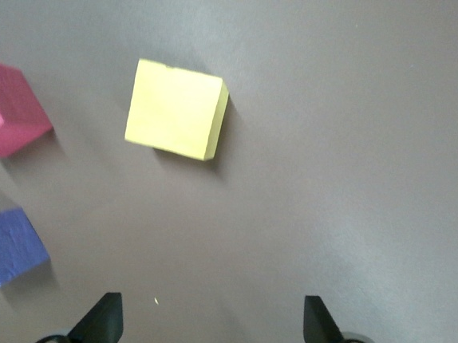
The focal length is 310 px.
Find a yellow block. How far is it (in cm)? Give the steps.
Location: (178, 105)
Edges: (166, 150), (185, 70)
Size in pixels = sqrt((185 - 166)^2 + (150 - 70)^2) = 82 px
Actual size ≈ 5.8 cm
Distance from the camera = focal length * actual size / size in pixels = 310 * 5.8 / 82 = 21.9 cm
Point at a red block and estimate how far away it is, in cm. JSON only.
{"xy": [11, 119], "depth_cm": 24.1}
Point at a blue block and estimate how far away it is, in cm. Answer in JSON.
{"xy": [11, 247], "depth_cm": 27.6}
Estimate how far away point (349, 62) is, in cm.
26.8
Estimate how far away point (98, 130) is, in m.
0.289
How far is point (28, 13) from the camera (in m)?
0.275
